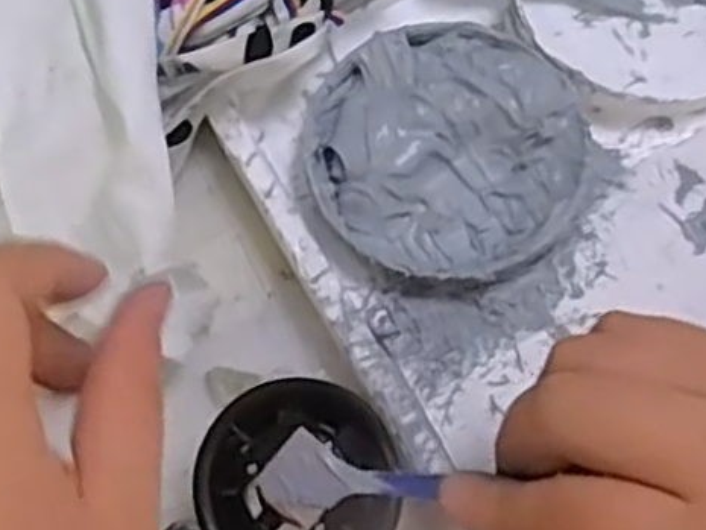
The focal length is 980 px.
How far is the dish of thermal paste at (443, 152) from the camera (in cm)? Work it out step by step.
Opposite edges: (299, 152), (588, 152)
Real size ≈ 10.5 cm
Apparent size = 588 - 299 = 289 px
Distance = focal length × real size / apparent size = 980 × 10.5 / 289 = 35.6 cm
